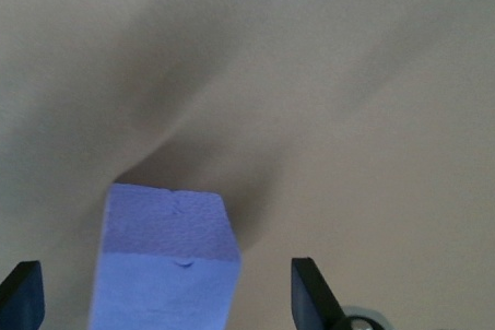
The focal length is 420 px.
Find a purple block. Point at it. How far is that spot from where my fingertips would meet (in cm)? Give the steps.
Where the fingertips would meet: pixel (168, 264), depth ≈ 16.4 cm
Purple block: pixel (167, 272), depth ≈ 16.8 cm
Forward = object depth − fingertip depth = 16.8 − 16.4 = 0.4 cm
Right of the fingertips ≈ -0.1 cm
Down from the fingertips ≈ 0.5 cm
Total distance = √(forward² + right² + down²) = √(0.4² + (-0.1)² + 0.5²) = 0.6 cm
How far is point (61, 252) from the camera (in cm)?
23.0
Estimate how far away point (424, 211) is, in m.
0.251
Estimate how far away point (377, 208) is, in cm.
24.5
